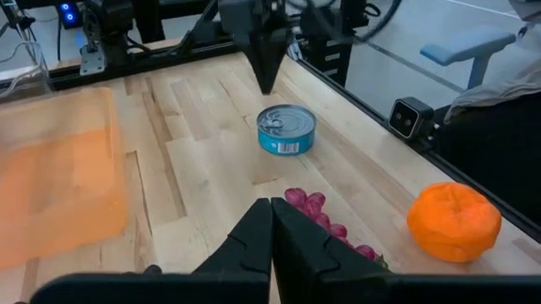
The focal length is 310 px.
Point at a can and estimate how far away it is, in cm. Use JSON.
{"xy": [285, 120], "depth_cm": 44.1}
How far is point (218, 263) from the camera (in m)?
0.062
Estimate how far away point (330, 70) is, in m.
0.848
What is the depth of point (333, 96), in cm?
54.2
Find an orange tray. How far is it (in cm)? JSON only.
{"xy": [32, 182], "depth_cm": 42.0}
